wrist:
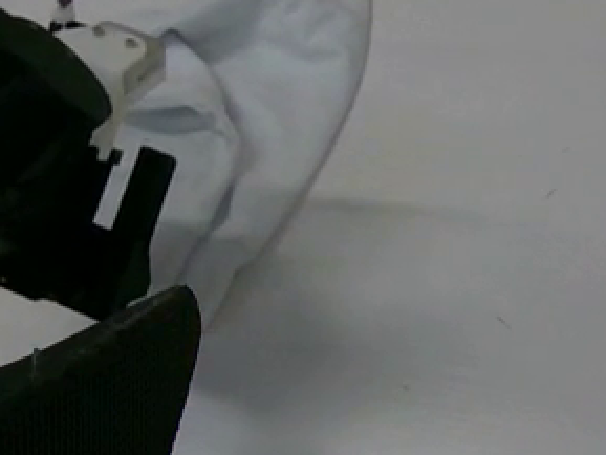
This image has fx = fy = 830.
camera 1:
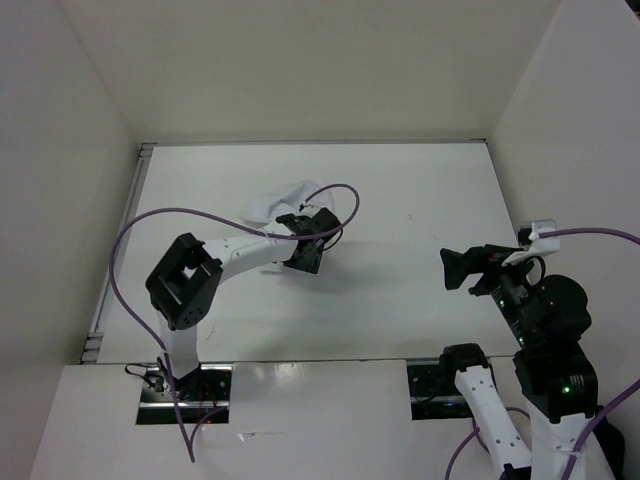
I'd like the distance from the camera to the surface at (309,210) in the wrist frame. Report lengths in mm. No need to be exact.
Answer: 592 millimetres
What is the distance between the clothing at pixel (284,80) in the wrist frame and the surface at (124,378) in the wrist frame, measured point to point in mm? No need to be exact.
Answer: 554 millimetres
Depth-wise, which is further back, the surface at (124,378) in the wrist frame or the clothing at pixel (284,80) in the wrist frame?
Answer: the clothing at pixel (284,80) in the wrist frame
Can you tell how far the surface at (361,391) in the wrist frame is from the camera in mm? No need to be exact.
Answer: 511 millimetres
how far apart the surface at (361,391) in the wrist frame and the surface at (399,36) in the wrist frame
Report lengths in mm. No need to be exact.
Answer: 290 millimetres
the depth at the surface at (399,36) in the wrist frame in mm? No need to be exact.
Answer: 649 millimetres
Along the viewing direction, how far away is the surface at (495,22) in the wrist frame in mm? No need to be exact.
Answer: 624 millimetres
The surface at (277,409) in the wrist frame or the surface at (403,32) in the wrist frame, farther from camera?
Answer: the surface at (403,32) in the wrist frame
